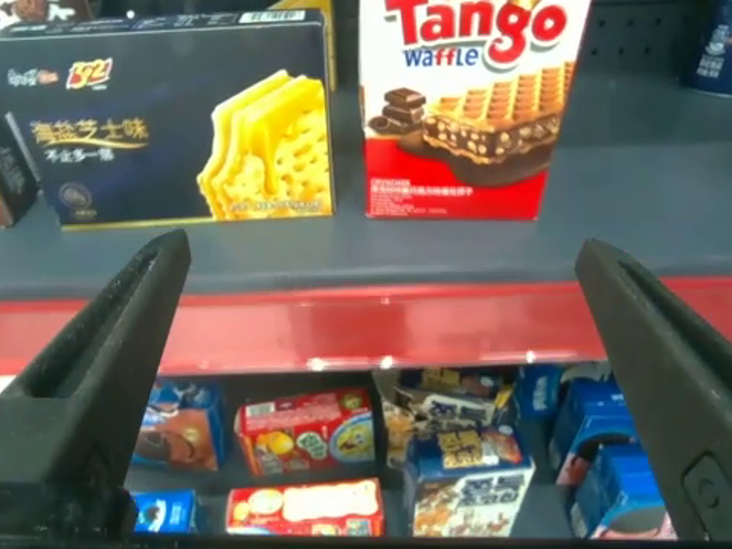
The surface at (x=354, y=264) sits 26 cm from the camera.
The image puts the surface at (x=26, y=273) at a depth of 26 cm.
The range from the camera to the surface at (x=90, y=232) is 29 cm.
Between the surface at (x=194, y=409) and the surface at (x=420, y=500), the one more in the foreground is the surface at (x=420, y=500).
The straight-line distance between the surface at (x=589, y=439) and the surface at (x=354, y=264) is 41 cm.
